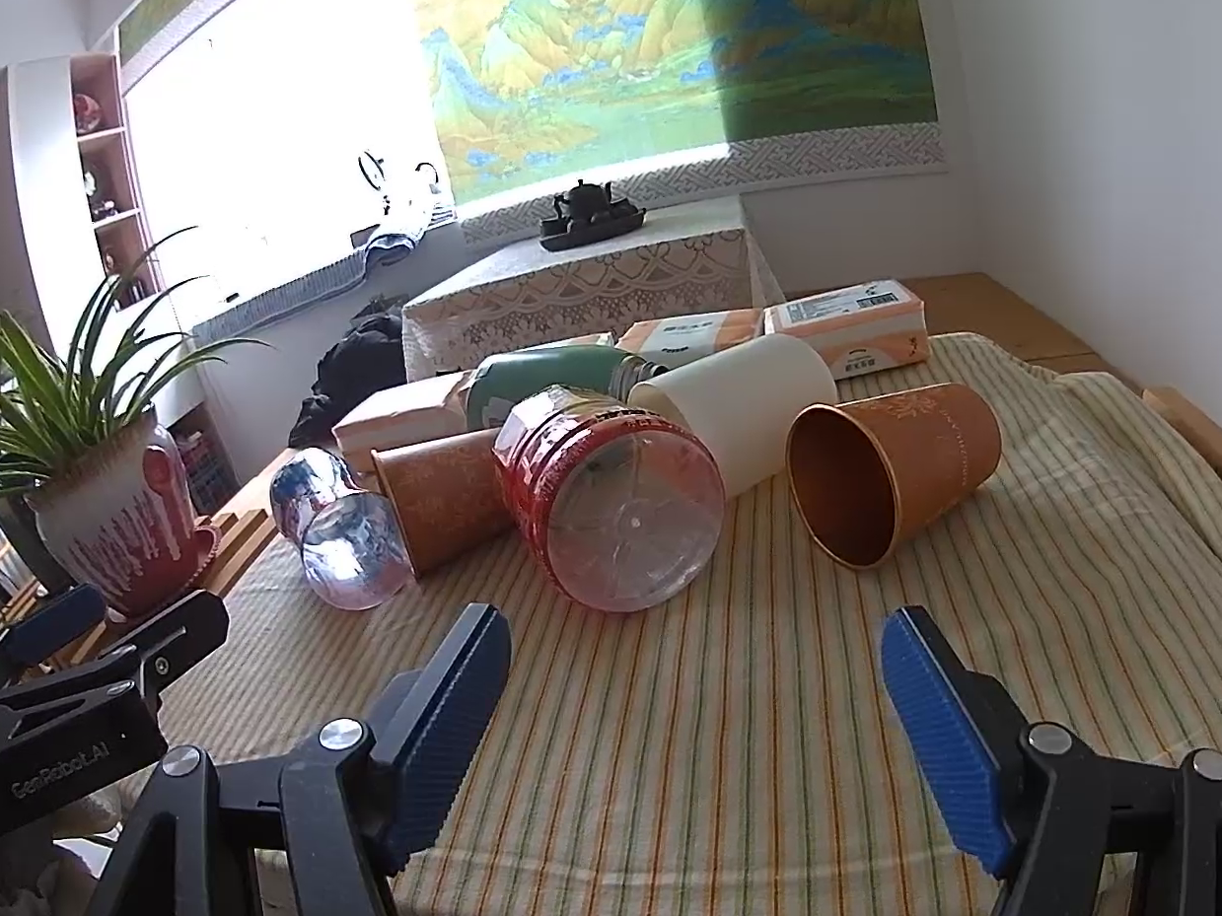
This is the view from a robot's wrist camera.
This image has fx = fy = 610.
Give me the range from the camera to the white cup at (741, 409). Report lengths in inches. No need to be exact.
The depth is 12 in.
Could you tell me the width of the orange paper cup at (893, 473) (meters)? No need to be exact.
About 0.06 m, judging by the image.
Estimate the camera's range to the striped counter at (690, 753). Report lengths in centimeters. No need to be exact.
It's roughly 19 cm from the lens.
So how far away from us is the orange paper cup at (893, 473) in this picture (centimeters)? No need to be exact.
22 cm from the camera.
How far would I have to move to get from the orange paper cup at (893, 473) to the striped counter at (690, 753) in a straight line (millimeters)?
Just about 126 mm.
